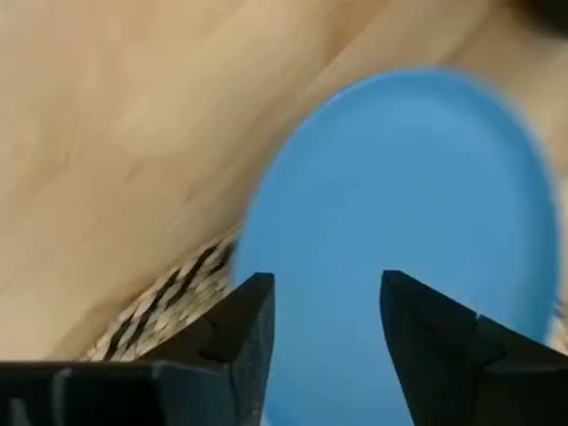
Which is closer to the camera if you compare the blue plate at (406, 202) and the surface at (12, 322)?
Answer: the surface at (12, 322)
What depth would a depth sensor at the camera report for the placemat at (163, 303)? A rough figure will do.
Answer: 0.17 m
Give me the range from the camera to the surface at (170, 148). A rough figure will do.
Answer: 0.16 m
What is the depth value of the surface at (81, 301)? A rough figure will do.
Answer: 0.15 m
